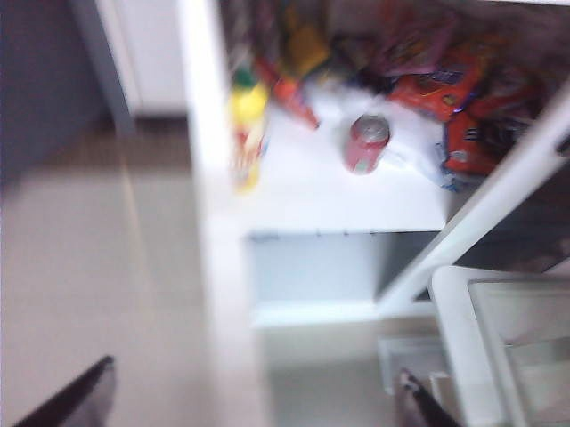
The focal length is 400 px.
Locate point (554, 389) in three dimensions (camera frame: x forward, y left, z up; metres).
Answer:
(0.664, -0.430, -0.287)

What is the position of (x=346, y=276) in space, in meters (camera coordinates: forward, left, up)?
(1.065, -0.143, -0.163)

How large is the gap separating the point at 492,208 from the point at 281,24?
542mm

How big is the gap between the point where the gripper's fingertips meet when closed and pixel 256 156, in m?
0.53

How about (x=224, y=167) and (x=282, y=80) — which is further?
(x=282, y=80)

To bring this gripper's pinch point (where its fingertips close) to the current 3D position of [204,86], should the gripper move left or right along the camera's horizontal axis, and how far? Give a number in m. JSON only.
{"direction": "left", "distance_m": 0.042}

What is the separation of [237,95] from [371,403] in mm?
816

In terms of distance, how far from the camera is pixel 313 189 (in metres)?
0.71

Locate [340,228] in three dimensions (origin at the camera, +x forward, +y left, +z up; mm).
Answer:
(678, -81, -23)

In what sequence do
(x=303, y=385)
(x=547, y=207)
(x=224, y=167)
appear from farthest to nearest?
(x=303, y=385) → (x=547, y=207) → (x=224, y=167)

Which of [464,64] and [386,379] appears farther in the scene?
[386,379]

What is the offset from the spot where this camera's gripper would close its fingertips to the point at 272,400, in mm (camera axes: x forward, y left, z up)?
(870, 38, -405)

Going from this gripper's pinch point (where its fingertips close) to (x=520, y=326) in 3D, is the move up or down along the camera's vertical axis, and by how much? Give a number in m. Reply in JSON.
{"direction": "down", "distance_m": 0.163}

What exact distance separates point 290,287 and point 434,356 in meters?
0.42

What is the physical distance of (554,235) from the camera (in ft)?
2.35

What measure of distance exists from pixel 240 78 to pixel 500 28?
600 millimetres

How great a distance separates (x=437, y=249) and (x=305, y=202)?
0.872ft

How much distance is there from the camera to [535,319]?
28.95 inches

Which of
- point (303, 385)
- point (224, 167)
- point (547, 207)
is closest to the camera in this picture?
point (224, 167)

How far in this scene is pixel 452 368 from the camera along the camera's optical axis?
2.224ft

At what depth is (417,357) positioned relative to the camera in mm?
1055

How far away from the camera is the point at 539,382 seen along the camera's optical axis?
2.189ft

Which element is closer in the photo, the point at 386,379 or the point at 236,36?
the point at 236,36

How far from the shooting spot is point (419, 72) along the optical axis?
756 mm

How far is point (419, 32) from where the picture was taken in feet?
2.64

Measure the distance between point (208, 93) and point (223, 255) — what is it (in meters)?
0.11

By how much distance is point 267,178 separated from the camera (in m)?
0.71
